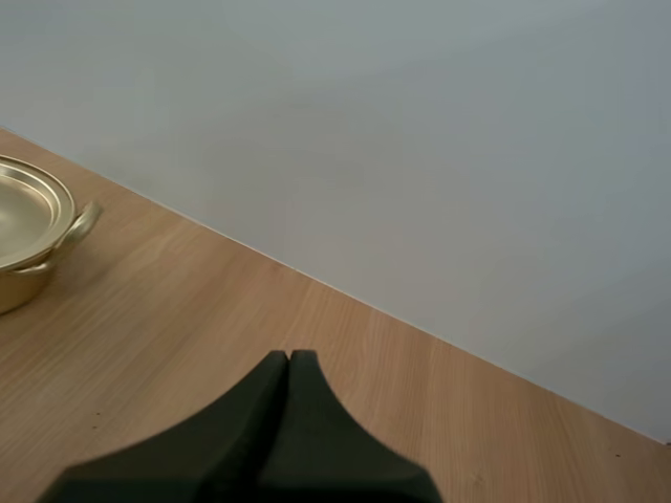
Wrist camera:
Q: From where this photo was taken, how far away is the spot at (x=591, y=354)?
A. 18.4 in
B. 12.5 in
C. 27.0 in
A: A
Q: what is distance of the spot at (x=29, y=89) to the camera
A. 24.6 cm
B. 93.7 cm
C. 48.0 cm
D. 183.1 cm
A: C
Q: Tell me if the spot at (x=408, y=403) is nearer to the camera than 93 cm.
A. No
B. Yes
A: B
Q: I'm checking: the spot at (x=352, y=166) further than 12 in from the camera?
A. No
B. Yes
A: B
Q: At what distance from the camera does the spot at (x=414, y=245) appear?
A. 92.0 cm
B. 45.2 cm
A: B
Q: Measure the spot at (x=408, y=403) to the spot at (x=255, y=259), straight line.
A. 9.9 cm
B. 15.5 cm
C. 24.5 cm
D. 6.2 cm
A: C
